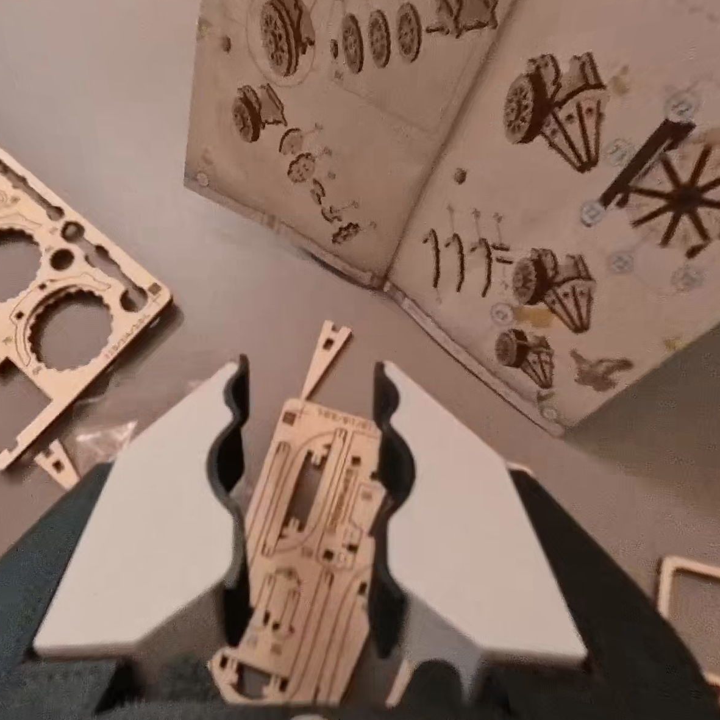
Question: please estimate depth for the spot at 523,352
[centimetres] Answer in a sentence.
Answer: I'd estimate 16.9 centimeters.

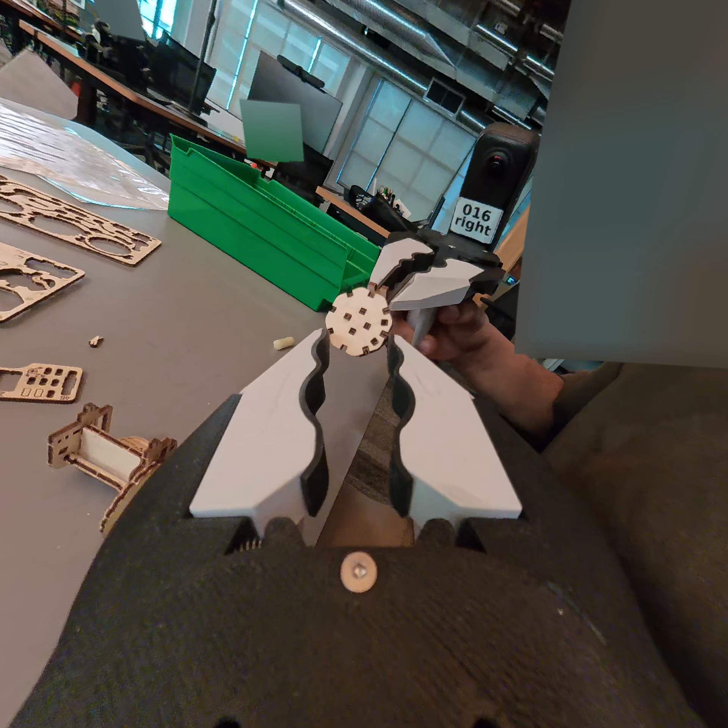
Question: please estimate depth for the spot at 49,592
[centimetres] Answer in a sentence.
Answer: I'd estimate 11.2 centimeters.

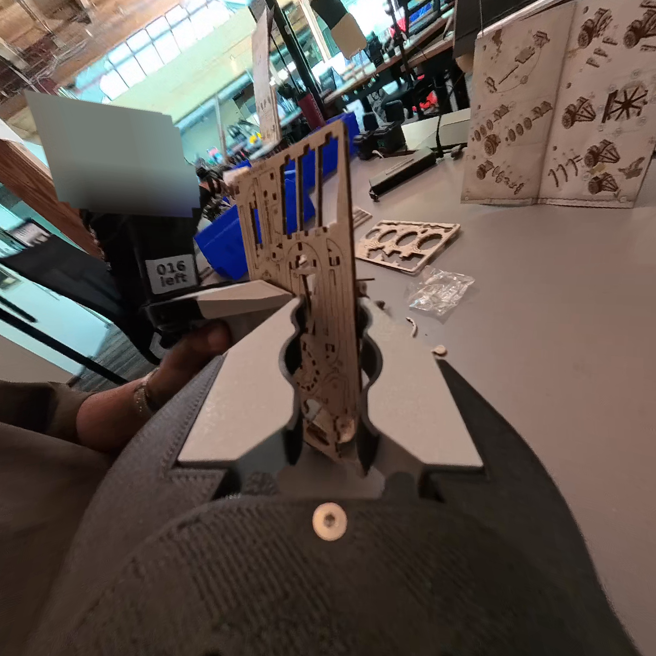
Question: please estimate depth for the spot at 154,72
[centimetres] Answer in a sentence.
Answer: I'd estimate 488.7 centimeters.

